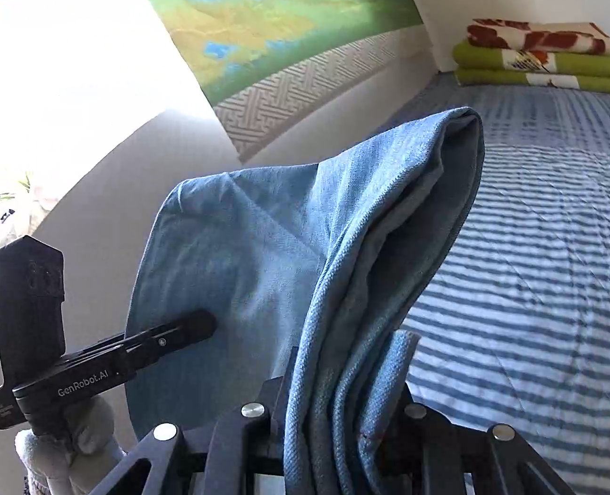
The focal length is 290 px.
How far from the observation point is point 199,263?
0.619 ft

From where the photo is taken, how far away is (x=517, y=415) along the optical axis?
7.99 inches

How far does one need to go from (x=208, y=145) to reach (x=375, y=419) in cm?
63.6

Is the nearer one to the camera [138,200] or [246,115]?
[138,200]

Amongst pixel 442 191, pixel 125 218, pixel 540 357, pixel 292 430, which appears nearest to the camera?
pixel 292 430

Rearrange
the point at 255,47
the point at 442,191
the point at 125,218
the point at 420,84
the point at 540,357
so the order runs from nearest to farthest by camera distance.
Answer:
the point at 442,191
the point at 540,357
the point at 125,218
the point at 255,47
the point at 420,84

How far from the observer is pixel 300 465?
5.8cm

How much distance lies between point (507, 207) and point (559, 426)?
1.251ft

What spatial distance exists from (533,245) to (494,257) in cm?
7.2

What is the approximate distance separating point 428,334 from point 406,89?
1279 millimetres

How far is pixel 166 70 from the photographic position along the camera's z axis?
484 mm

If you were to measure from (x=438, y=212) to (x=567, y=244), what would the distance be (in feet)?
1.360

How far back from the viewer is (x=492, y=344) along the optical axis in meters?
0.281

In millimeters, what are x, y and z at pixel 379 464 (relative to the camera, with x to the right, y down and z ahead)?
(18, 56, 59)

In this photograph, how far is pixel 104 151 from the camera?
43.4cm

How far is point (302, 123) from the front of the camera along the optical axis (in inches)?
30.74

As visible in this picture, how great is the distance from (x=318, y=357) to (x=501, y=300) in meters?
0.352

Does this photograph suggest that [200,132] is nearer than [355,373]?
No

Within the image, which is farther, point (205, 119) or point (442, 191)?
point (205, 119)

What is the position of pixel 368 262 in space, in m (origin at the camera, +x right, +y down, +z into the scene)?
(0.017, 0.004, 0.078)

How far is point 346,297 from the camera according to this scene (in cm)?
7.7

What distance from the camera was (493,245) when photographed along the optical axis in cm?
38.8

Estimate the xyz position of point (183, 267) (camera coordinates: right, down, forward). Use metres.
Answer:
(-0.084, 0.012, 0.189)
